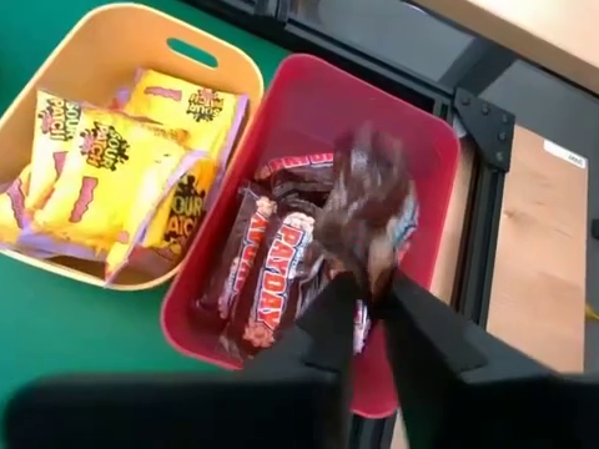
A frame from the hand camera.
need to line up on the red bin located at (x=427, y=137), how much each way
Right: 5.5 centimetres / up: 1.3 centimetres.
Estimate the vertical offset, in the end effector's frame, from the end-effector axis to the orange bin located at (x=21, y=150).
Up: 2.0 centimetres.
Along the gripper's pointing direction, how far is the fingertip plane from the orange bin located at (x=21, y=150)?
About 10.4 centimetres.
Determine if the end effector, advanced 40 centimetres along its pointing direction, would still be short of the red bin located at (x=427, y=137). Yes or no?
No.
